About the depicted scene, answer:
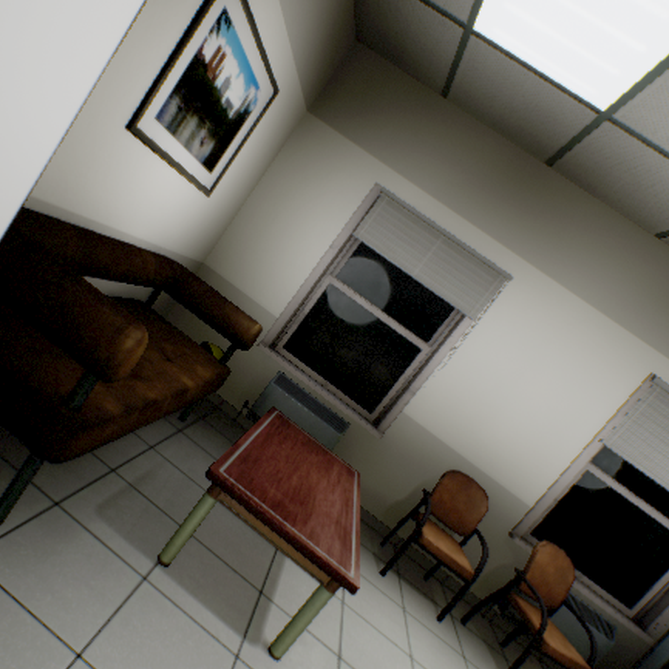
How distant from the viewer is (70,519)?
196cm

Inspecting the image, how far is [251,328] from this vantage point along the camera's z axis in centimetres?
358

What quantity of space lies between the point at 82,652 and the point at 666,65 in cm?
362

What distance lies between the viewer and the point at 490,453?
4.39m

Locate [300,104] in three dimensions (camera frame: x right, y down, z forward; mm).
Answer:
(-310, -1895, 4155)

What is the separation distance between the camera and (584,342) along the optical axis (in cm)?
434

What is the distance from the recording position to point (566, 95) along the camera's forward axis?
3.36 m

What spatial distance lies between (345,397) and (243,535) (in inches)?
75.4

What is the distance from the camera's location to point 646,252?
4.31m

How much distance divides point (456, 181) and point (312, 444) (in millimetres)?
2515

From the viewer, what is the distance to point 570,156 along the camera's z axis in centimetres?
396

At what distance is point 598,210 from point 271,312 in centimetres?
279

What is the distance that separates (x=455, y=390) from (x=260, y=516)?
2711mm

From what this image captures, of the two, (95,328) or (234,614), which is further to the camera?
(234,614)

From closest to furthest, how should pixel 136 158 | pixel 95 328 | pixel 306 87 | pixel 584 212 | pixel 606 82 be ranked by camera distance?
pixel 95 328, pixel 136 158, pixel 606 82, pixel 306 87, pixel 584 212

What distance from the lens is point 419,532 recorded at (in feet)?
12.1

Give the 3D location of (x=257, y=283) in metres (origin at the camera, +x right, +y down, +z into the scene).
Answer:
(-0.73, -0.46, 4.45)

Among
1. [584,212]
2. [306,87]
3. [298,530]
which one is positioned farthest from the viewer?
[584,212]

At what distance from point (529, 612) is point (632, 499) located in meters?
1.46

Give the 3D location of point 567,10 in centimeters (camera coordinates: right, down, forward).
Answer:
(116, -164, 276)

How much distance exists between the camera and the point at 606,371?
4335 millimetres

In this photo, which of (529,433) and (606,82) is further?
(529,433)

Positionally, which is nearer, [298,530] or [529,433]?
[298,530]
